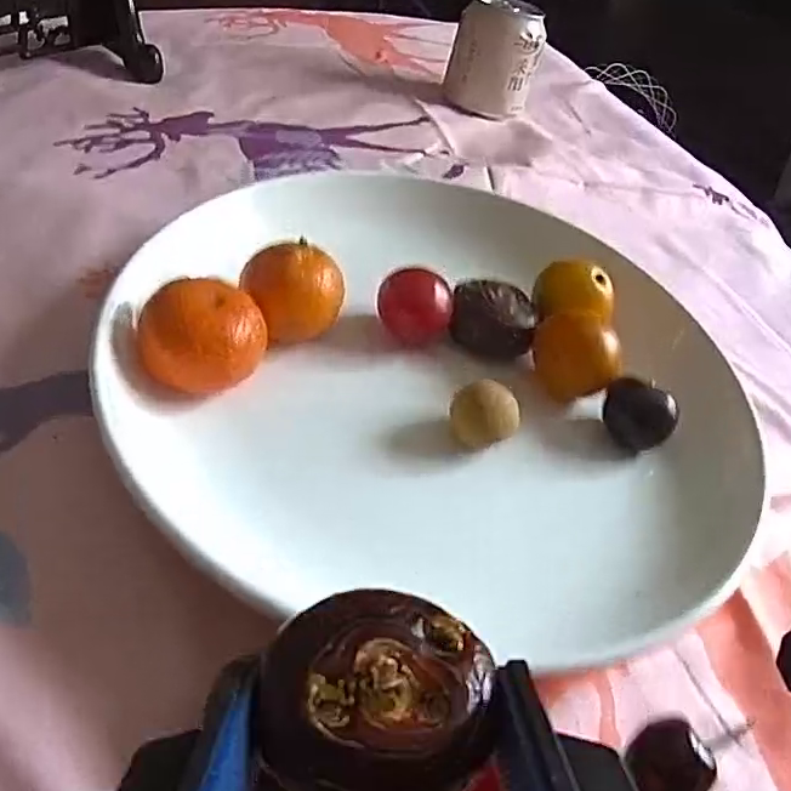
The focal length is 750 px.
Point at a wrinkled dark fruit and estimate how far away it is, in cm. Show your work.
Location: (370, 712)
Endpoints: (255, 706), (492, 715)
Size in pixels = √((492 − 255)² + (715 − 706)²) = 237 px
True size ≈ 3.7 cm
Depth = focal length × true size ÷ size in pixels = 750 × 3.7 ÷ 237 = 11.7 cm
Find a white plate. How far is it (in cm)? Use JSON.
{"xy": [323, 477], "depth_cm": 25.3}
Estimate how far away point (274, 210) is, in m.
0.315
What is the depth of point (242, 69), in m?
0.495
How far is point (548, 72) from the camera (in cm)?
60.6
